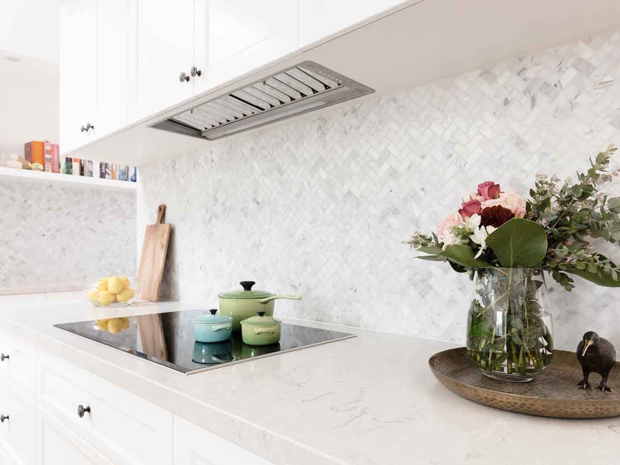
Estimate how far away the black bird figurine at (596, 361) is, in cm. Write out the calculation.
Opposite edges: (590, 331), (590, 387)
Real size ≈ 9.0 cm
Apparent size = 387 - 331 = 56 px
Focal length ≈ 440 px
Depth = focal length · real size / apparent size = 440 · 9.0 / 56 = 70.7 cm
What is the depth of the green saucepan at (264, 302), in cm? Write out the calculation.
Opposite edges: (233, 331), (296, 295)
Real size ≈ 21.6 cm
Apparent size = √((296 - 233)² + (331 - 295)²) = 73 px
Depth = focal length · real size / apparent size = 440 · 21.6 / 73 = 130.2 cm
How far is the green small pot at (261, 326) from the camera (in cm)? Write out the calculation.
Opposite edges: (241, 328), (281, 328)
Real size ≈ 10.3 cm
Apparent size = 281 - 241 = 40 px
Depth = focal length · real size / apparent size = 440 · 10.3 / 40 = 113.3 cm
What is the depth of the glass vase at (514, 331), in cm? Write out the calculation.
Opposite edges: (509, 268), (509, 381)
Real size ≈ 18.7 cm
Apparent size = 381 - 268 = 113 px
Depth = focal length · real size / apparent size = 440 · 18.7 / 113 = 72.8 cm
